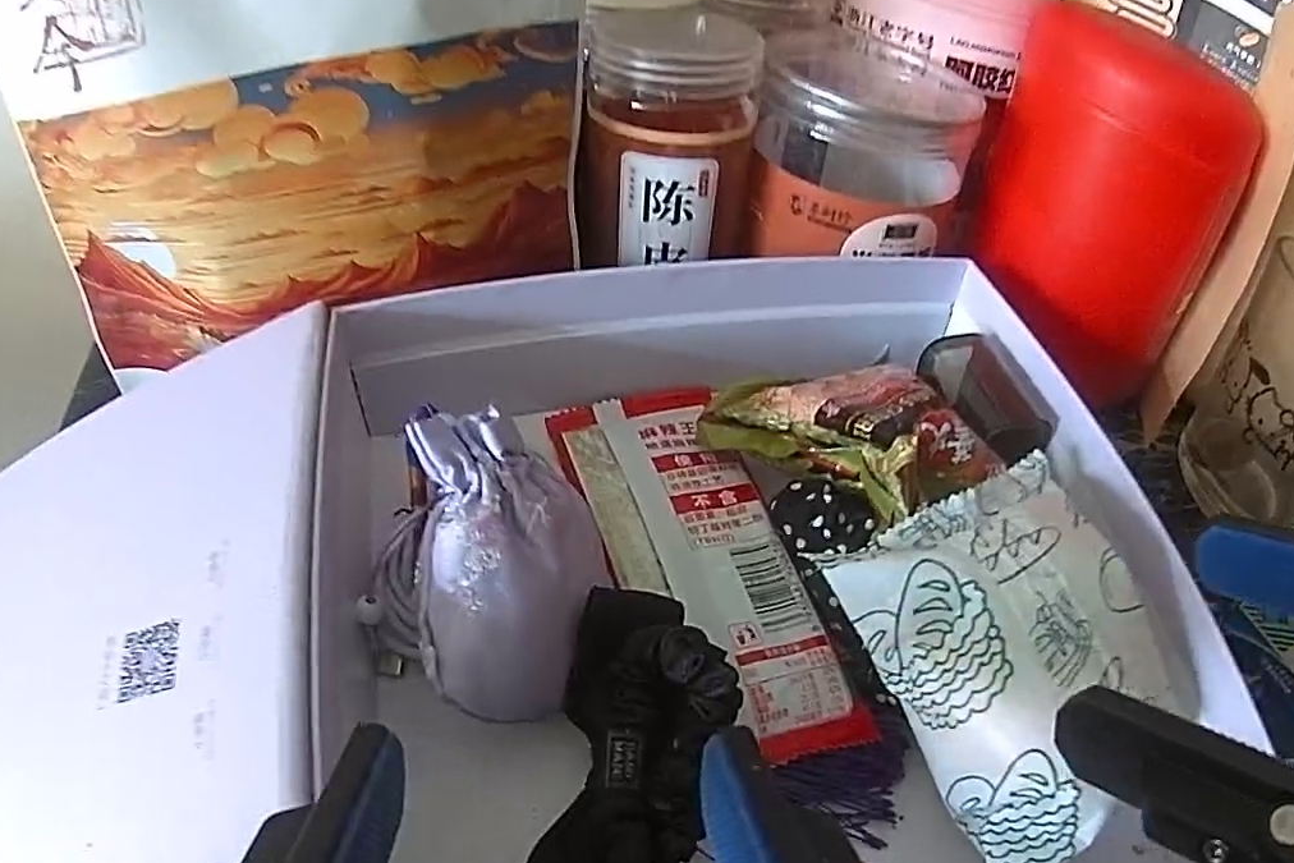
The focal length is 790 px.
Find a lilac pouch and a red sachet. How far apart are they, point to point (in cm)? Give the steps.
Lilac pouch: at (489, 587), depth ≈ 18.0 cm
Red sachet: at (693, 536), depth ≈ 23.1 cm
Gap across the image ≈ 5.7 cm
Depth gap = 23.1 - 18.0 = 5.1 cm
Distance = sqrt(gap across the image^2 + depth gap^2) = sqrt(5.7^2 + 5.1^2) = 7.6 cm
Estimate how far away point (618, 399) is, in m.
0.273
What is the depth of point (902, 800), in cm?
18.9
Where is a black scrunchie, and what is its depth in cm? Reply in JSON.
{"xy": [629, 779], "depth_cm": 17.8}
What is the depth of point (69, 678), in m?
0.175
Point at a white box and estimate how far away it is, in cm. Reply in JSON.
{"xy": [642, 306], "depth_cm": 24.9}
